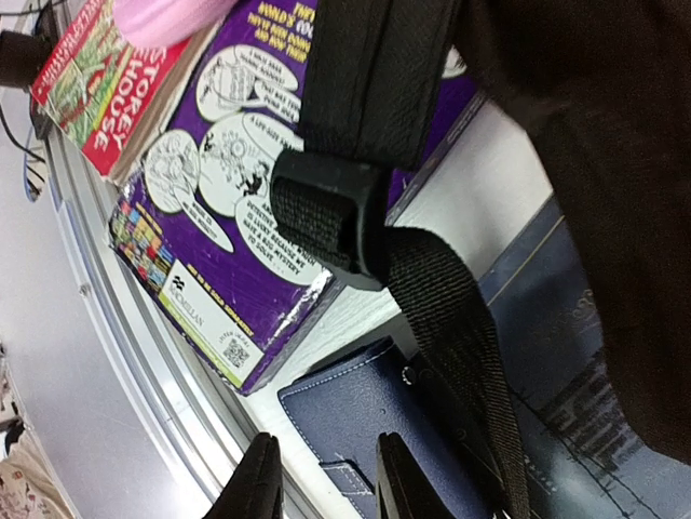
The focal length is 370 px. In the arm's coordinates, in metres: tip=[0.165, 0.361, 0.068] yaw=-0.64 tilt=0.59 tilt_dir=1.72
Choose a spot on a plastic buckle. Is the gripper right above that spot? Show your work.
Plastic buckle: pixel (358, 183)
Going straight down, the gripper lands at: (388, 396)
Error right in the image ≈ 0.010 m (measured parallel to the ground, though from here the point appears left of the landing spot)
Error up in the image ≈ 0.067 m
Image right, in the arm's axes = (cos(yaw), sin(yaw)) = (cos(-0.64), sin(-0.64)) = (0.802, -0.597)
Image up, in the arm's axes = (-sin(yaw), cos(yaw)) = (0.597, 0.802)
Move = error right × image right + error up × image up = 0.010 × (0.802, -0.597) + 0.067 × (0.597, 0.802) = (0.048, 0.048) m
Target = tip + move = (0.165, 0.361) + (0.048, 0.048) = (0.213, 0.409) m
Length of the move = √(0.048² + 0.048²) = 0.068 m
Lined up (within 0.02 m)? 0.068 ≥ 0.02, so no
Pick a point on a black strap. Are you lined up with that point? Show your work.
Black strap: pixel (378, 54)
Going straight down, the gripper lands at: (388, 396)
Error right in the image ≈ 0.016 m (measured parallel to the ground, though from here the point appears left of the landing spot)
Error up in the image ≈ 0.093 m
Image right, in the arm's axes = (cos(yaw), sin(yaw)) = (cos(-0.64), sin(-0.64)) = (0.802, -0.597)
Image up, in the arm's axes = (-sin(yaw), cos(yaw)) = (0.597, 0.802)
Move = error right × image right + error up × image up = 0.016 × (0.802, -0.597) + 0.093 × (0.597, 0.802) = (0.068, 0.065) m
Target = tip + move = (0.165, 0.361) + (0.068, 0.065) = (0.233, 0.426) m
Length of the move = √(0.068² + 0.065²) = 0.094 m
Lined up (within 0.02 m)? 0.094 ≥ 0.02, so no
